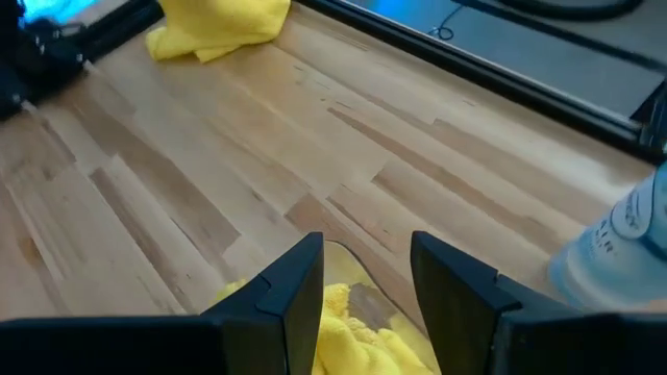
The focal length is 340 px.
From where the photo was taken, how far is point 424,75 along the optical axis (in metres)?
0.434

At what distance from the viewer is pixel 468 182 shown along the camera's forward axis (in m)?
0.351

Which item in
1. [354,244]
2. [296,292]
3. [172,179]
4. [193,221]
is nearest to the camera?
[296,292]

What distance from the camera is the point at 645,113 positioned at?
0.348m

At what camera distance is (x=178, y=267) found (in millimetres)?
353

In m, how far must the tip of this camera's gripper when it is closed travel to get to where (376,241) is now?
0.229

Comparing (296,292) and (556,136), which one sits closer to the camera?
(296,292)

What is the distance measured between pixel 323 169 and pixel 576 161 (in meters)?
0.265

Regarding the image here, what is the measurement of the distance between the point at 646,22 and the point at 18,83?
2.246m

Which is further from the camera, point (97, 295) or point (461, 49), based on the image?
point (461, 49)

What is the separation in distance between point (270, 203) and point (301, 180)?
0.142 feet

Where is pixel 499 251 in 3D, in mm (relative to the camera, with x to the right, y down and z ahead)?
(148, 59, 311)

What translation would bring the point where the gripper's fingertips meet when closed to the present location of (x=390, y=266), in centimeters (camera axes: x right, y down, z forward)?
(3.8, 5.6, 21.1)

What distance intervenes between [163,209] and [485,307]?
40.5 cm

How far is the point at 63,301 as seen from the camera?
1.162ft

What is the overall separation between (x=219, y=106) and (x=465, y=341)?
46.3cm

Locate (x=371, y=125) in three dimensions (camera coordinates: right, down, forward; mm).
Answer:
(39, -75, 407)

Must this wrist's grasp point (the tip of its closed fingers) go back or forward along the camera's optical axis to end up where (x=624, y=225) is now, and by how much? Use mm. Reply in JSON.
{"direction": "forward", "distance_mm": 84}

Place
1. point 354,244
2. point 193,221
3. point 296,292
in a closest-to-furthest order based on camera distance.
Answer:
1. point 296,292
2. point 354,244
3. point 193,221

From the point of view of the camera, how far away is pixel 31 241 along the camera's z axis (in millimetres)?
400

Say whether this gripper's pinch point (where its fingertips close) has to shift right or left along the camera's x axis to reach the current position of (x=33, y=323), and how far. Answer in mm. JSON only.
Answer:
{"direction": "left", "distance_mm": 42}

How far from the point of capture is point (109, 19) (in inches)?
23.38

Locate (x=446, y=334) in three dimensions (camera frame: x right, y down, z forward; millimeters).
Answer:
(25, 35, 79)

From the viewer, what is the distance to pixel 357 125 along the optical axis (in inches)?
16.16

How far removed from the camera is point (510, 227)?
320mm

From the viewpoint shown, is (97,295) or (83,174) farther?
(83,174)

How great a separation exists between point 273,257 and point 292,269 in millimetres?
277
